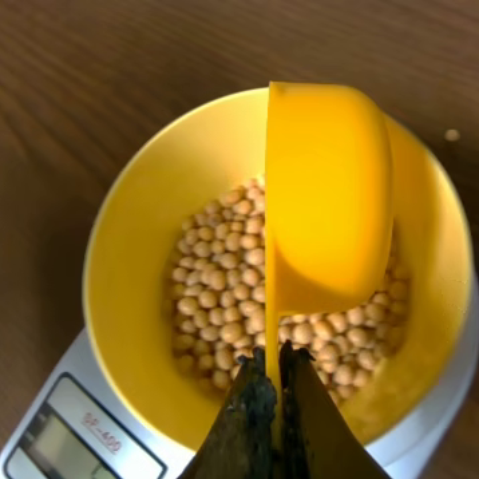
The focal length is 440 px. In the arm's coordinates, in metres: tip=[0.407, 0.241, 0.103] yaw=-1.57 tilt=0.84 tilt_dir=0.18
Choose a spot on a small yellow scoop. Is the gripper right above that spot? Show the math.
Small yellow scoop: pixel (328, 161)
Spot straight below the gripper: (312, 409)
Error right in the image ≈ 0.017 m
Error up in the image ≈ 0.046 m
Image right, in the arm's axes = (cos(yaw), sin(yaw)) = (cos(-1.57), sin(-1.57)) = (0.001, -1.000)
Image up, in the arm's axes = (-sin(yaw), cos(yaw)) = (1.000, 0.001)
Move = error right × image right + error up × image up = 0.017 × (0.001, -1.000) + 0.046 × (1.000, 0.001) = (0.046, -0.017) m
Target = tip + move = (0.407, 0.241) + (0.046, -0.017) = (0.453, 0.224) m
Length of the move = √(0.046² + (-0.017)²) = 0.049 m
Lined up (within 0.02 m)? 0.049 ≥ 0.02, so no
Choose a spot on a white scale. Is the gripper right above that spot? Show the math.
White scale: pixel (78, 440)
Spot straight below the gripper: (312, 409)
Error right in the image ≈ -0.104 m
Error up in the image ≈ -0.015 m
Image right, in the arm's axes = (cos(yaw), sin(yaw)) = (cos(-1.57), sin(-1.57)) = (0.001, -1.000)
Image up, in the arm's axes = (-sin(yaw), cos(yaw)) = (1.000, 0.001)
Move = error right × image right + error up × image up = -0.104 × (0.001, -1.000) + (-0.015) × (1.000, 0.001) = (-0.015, 0.104) m
Target = tip + move = (0.407, 0.241) + (-0.015, 0.104) = (0.392, 0.345) m
Length of the move = √((-0.015)² + 0.104²) = 0.105 m
Lined up (within 0.02 m)? 0.105 ≥ 0.02, so no
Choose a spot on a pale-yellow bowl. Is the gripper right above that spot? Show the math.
Pale-yellow bowl: pixel (201, 158)
Spot straight below the gripper: (312, 409)
Error right in the image ≈ -0.033 m
Error up in the image ≈ 0.088 m
Image right, in the arm's axes = (cos(yaw), sin(yaw)) = (cos(-1.57), sin(-1.57)) = (0.001, -1.000)
Image up, in the arm's axes = (-sin(yaw), cos(yaw)) = (1.000, 0.001)
Move = error right × image right + error up × image up = -0.033 × (0.001, -1.000) + 0.088 × (1.000, 0.001) = (0.088, 0.033) m
Target = tip + move = (0.407, 0.241) + (0.088, 0.033) = (0.495, 0.274) m
Length of the move = √(0.088² + 0.033²) = 0.094 m
Lined up (within 0.02 m)? 0.094 ≥ 0.02, so no
